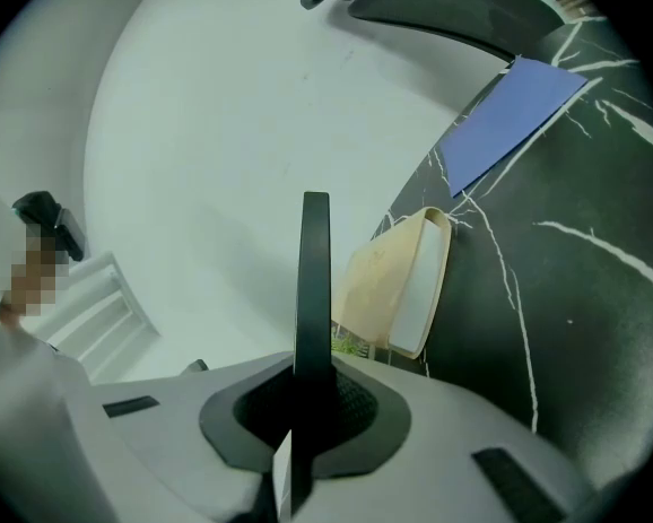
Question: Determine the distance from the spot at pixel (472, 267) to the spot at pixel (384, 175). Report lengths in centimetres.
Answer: Approx. 38.9 cm.

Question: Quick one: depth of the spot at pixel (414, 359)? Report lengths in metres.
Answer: Approx. 0.143 m.

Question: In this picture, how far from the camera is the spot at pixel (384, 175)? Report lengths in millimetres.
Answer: Approx. 436 mm.

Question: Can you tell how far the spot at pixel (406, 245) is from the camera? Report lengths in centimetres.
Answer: Approx. 17.7 cm.

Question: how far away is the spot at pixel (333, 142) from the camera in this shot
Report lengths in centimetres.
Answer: Approx. 41.2 cm.

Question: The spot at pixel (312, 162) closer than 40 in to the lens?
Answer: Yep.

